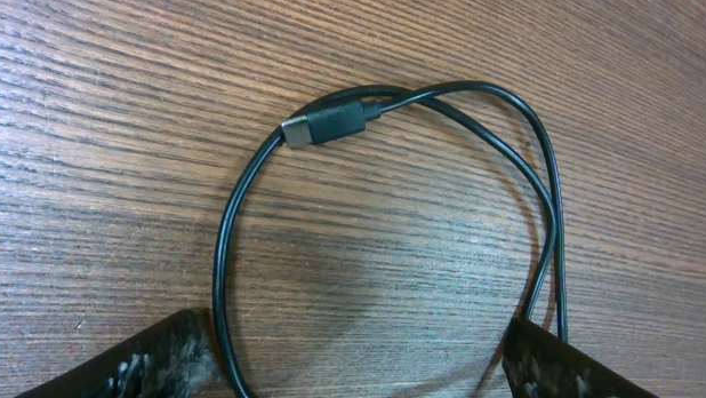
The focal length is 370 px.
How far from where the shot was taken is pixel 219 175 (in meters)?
0.101

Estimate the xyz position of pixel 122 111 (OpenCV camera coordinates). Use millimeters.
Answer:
(-57, -22, 92)

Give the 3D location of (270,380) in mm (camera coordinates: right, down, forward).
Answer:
(-24, 53, 107)

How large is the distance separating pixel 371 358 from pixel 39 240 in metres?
0.096

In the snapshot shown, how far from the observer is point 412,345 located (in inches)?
4.94

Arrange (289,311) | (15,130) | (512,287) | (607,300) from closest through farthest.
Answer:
(15,130) < (289,311) < (512,287) < (607,300)

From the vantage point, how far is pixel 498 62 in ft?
0.450

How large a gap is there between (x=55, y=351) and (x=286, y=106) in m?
0.084

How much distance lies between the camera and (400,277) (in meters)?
0.123

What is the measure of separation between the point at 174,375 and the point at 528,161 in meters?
0.136

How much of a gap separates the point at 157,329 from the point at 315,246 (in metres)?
0.047

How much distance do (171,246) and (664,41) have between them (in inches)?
9.03

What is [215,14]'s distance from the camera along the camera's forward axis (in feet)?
0.328

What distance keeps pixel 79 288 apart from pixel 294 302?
0.054m

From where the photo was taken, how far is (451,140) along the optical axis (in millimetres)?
130

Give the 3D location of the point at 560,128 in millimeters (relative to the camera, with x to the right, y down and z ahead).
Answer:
(85, -29, 150)

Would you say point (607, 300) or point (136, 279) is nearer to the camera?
point (136, 279)

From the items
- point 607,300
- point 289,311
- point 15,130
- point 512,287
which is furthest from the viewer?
point 607,300

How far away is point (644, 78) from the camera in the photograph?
171 mm

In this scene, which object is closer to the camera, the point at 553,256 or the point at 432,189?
the point at 432,189

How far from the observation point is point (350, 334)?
0.382 ft

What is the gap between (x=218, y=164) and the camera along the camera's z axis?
10.1 centimetres

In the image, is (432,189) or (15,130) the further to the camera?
(432,189)
